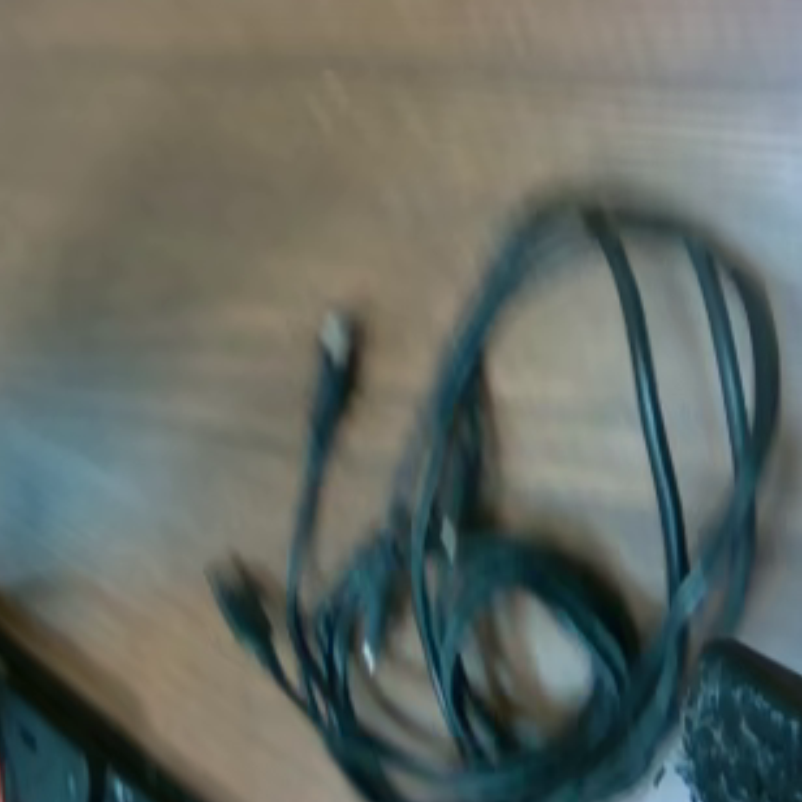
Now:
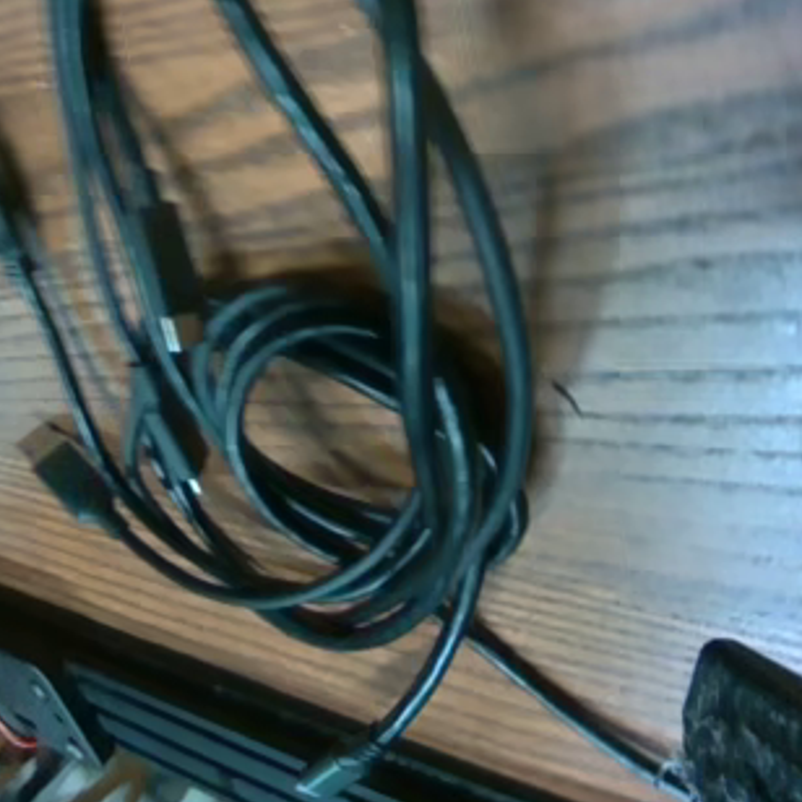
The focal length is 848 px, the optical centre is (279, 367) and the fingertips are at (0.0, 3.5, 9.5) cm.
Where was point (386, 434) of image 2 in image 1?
[542, 672]
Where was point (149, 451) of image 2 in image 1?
[336, 613]
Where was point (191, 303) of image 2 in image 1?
[465, 527]
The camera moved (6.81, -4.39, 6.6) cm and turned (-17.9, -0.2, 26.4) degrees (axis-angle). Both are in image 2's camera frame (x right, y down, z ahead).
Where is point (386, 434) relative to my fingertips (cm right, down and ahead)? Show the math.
Match in image 1: (542, 672)
Lens distortion: small
With the camera's turn undone = (542, 672) rotated by (17.9, 0.2, -26.4) degrees = (581, 263)
Shift in x = 581 - 386 = 195 px
Pixels from centre = 581 - 279 = 302 px
Depth = (focal length × move right - pixels from centre × move ahead) / shift = (848 × 6.81 - 302 × 6.6) / 195 = (5774.88 - 1993.2) / 195 = 3781.68 / 195 = 19.4 cm
Right of the camera = (x - centre x) × depth / focal length = (386 - 279) × 19.4 / 848 = 2.4 cm
Down from the camera = (y - centre y) × depth / focal length = (434 - 367) × 19.4 / 848 = 1.5 cm
From the fingertips = (right, down, depth) - fingertips = (2.4, 1.5, 19.4) - (0.0, 3.5, 9.5) = (2.4, -2.0, 9.9) cm
Would the fingertips close on that exact spot? no
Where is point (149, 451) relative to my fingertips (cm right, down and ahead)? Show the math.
Match in image 1: (336, 613)
Lens distortion: small
With the camera's turn undone = (336, 613) rotated by (17.9, 0.2, -26.4) degrees = (378, 301)
Shift in x = 378 - 149 = 229 px
Pixels from centre = 378 - 279 = 99 px
Depth = (focal length × move right - pixels from centre × move ahead) / shift = (848 × 6.81 - 99 × 6.6) / 229 = (5774.88 - 653.4) / 229 = 5121.48 / 229 = 22.4 cm
Right of the camera = (x - centre x) × depth / focal length = (149 - 279) × 22.4 / 848 = -3.4 cm
Down from the camera = (y - centre y) × depth / focal length = (451 - 367) × 22.4 / 848 = 2.2 cm
From the fingertips = (right, down, depth) - fingertips = (-3.4, 2.2, 22.4) - (0.0, 3.5, 9.5) = (-3.4, -1.3, 12.9) cm
Would the fingertips close on that exact spot? no
